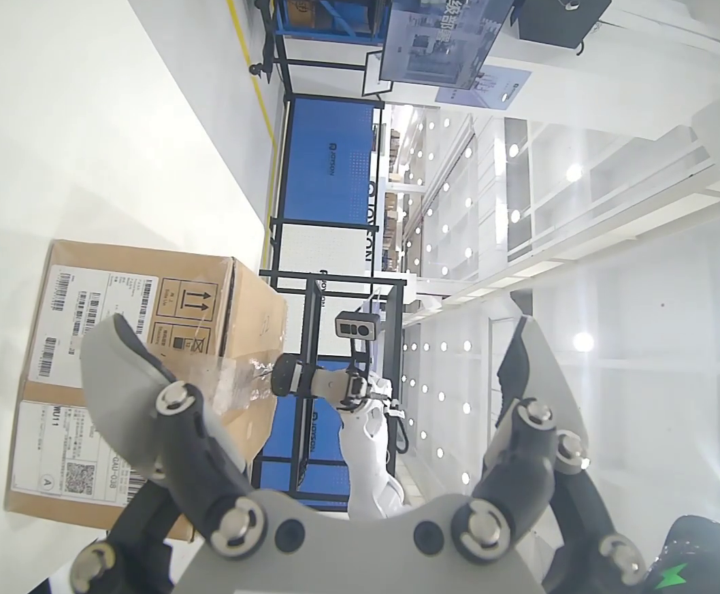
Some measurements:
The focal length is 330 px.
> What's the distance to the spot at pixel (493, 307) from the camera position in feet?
18.3
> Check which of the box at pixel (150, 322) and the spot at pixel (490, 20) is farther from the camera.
spot at pixel (490, 20)
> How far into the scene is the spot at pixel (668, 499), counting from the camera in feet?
11.7
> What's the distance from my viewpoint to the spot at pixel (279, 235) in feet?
11.5
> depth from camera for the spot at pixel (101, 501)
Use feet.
0.8
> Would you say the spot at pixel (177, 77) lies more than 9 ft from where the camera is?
no
